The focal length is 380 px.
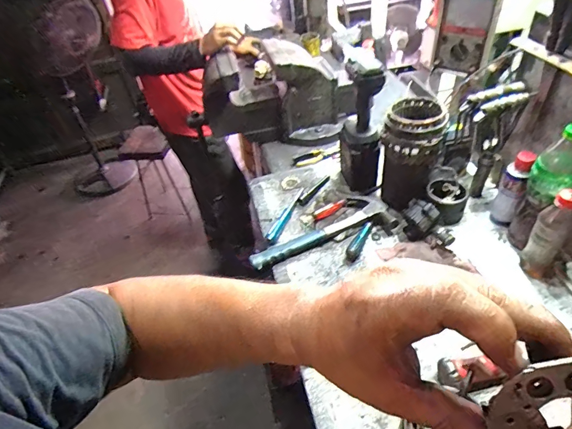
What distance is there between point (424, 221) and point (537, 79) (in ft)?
1.124

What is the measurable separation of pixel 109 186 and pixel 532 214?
2222 mm

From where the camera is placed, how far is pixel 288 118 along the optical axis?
1164 millimetres

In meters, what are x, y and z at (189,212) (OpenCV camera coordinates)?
(-0.523, -0.010, 2.074)

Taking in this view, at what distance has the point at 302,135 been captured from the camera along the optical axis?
3.927 feet

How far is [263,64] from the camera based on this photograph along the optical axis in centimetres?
140.3

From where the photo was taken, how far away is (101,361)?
303 millimetres

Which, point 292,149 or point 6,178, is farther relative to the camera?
point 6,178

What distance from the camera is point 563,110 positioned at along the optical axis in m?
0.701

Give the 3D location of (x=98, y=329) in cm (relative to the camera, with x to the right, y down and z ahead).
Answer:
(-15.5, 9.6, 31.7)

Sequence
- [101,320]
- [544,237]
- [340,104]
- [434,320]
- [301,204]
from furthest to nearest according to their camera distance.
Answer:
1. [340,104]
2. [301,204]
3. [544,237]
4. [101,320]
5. [434,320]

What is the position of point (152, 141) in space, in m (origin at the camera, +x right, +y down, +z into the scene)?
(-0.619, -0.337, 1.773)

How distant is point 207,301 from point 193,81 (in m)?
1.057

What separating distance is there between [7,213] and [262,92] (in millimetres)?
1955

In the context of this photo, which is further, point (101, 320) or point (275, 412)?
point (275, 412)

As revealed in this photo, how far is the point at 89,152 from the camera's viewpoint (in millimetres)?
2272

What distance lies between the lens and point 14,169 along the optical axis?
2.287 metres

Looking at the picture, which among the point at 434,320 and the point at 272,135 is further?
the point at 272,135

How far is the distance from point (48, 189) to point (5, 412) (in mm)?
2474

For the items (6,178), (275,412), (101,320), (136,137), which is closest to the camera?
(101,320)

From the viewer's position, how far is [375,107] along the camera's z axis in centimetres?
146.1

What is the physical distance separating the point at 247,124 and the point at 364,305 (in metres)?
1.046

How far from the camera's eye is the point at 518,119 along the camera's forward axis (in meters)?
0.777
